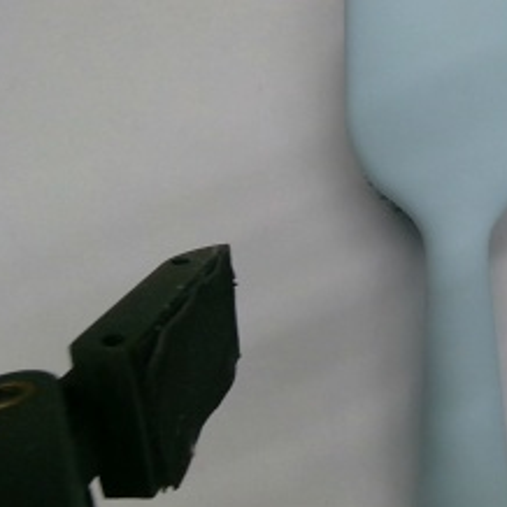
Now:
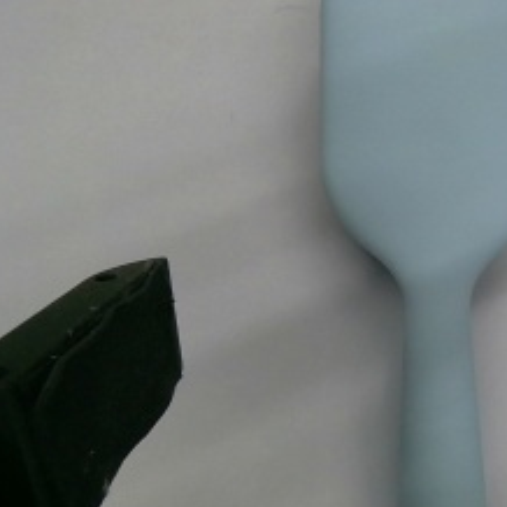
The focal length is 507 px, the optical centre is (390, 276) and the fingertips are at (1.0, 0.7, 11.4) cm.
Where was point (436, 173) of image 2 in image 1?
[453, 121]
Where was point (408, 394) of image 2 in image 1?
[429, 329]
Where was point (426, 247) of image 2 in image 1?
[444, 191]
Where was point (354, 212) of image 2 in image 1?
[376, 158]
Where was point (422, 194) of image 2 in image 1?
[439, 140]
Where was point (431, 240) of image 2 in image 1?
[448, 185]
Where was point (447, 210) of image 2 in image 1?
[464, 156]
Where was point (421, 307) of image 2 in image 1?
[440, 246]
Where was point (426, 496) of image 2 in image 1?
[449, 430]
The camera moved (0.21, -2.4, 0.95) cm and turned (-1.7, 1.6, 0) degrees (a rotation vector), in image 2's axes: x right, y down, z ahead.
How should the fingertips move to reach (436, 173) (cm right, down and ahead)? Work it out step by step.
In image 1: (453, 121)
Lens distortion: small
Corrected for the turn = (453, 121) rotated by (1.7, -1.6, 0) degrees = (439, 105)
Shift in y = 105 - 173 = -68 px
Pixels from centre = 105 - 276 = -171 px
Depth = (focal length * move down - pixels from centre * move ahead) / shift = (507 * (-2.4) - (-171) * 0.95) / (-68) = (-1216.8 - (-162.45)) / (-68) = -1054.35 / (-68) = 15.5 cm
Right of the camera = (x - centre x) * depth / focal length = (436 - 390) * 15.5 / 507 = 1.4 cm
Down from the camera = (y - centre y) * depth / focal length = (173 - 276) * 15.5 / 507 = -3.1 cm
From the fingertips = (right, down, depth) - fingertips = (1.4, -3.1, 15.5) - (1.0, 0.7, 11.4) = (0.4, -3.8, 4.1) cm
Is that point where the fingertips would close? no
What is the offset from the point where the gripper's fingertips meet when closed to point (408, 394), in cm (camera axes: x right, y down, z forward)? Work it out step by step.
In image 1: (429, 329)
Lens distortion: small
Corrected for the turn = (429, 329) rotated by (1.7, -1.6, 0) degrees = (415, 314)
Shift in y = 314 - 394 = -80 px
Pixels from centre = 314 - 276 = 38 px
Depth = (focal length * move down - pixels from centre * move ahead) / shift = (507 * (-2.4) - 38 * 0.95) / (-80) = (-1216.8 - 36.1) / (-80) = -1252.9 / (-80) = 15.7 cm
Right of the camera = (x - centre x) * depth / focal length = (408 - 390) * 15.7 / 507 = 0.6 cm
Down from the camera = (y - centre y) * depth / focal length = (394 - 276) * 15.7 / 507 = 3.7 cm
From the fingertips = (right, down, depth) - fingertips = (0.6, 3.7, 15.7) - (1.0, 0.7, 11.4) = (-0.4, 3.0, 4.3) cm
Is that point where the fingertips would close? no
